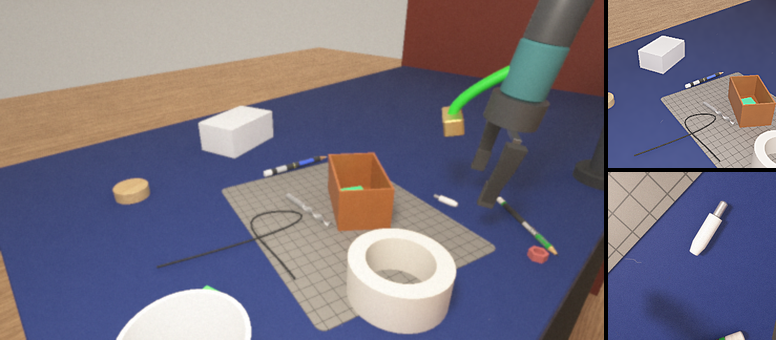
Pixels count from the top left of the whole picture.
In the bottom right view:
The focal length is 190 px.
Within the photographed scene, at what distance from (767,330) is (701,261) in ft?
0.255

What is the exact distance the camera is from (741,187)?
12.3 centimetres

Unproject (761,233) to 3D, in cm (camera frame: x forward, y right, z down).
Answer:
(13.0, 4.9, -1.6)

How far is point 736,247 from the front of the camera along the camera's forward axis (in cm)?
13.2

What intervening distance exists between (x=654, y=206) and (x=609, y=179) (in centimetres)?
3.3

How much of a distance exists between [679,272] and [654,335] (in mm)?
55

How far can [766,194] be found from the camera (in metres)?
0.124

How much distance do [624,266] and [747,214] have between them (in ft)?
0.306

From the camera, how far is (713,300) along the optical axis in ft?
0.458

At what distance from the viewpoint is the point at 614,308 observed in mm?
139

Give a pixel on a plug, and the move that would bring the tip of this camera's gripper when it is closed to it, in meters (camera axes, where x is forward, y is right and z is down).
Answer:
[708, 229], offset (0.032, 0.020, -0.049)

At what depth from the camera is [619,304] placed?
13.8 centimetres

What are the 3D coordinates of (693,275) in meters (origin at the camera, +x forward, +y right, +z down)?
(0.135, 0.001, 0.014)

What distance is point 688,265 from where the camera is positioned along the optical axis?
0.437 ft

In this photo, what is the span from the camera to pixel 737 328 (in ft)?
0.476
